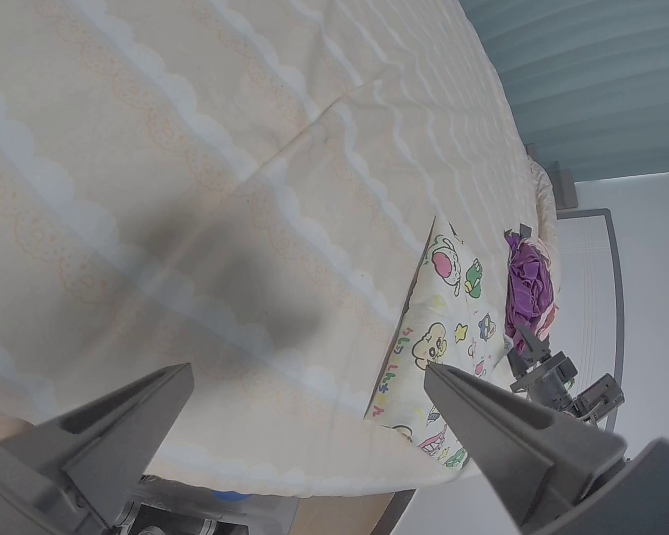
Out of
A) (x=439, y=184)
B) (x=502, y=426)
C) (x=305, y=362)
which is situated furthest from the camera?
(x=439, y=184)

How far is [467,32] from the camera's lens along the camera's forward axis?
23.34 inches

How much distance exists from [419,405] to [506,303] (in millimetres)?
471

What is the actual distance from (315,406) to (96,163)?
0.190 m

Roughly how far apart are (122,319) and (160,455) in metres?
0.076

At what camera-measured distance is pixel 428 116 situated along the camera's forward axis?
0.942 ft

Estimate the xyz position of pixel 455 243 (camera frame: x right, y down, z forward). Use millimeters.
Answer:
(129, -24, 260)

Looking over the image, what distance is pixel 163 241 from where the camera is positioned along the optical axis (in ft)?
0.335

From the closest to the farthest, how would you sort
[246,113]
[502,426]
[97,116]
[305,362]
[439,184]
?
[502,426] < [97,116] < [246,113] < [305,362] < [439,184]

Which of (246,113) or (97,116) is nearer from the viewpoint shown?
(97,116)

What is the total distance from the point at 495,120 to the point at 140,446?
89.8 cm

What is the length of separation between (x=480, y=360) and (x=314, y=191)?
336mm

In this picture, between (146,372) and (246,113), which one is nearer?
(146,372)

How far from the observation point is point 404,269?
23.4 centimetres

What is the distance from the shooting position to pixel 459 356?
253 millimetres

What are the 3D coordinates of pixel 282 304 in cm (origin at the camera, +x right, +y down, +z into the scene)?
(-3.0, 2.2, 14.7)

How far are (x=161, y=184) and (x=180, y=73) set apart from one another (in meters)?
0.066

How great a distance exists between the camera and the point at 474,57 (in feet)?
1.898

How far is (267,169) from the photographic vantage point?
0.138 metres

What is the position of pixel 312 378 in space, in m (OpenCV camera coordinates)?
(-0.013, 0.074, 0.162)

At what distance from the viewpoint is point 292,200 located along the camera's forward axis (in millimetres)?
151

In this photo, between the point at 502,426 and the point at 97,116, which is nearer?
the point at 502,426

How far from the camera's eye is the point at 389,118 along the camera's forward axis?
226 mm
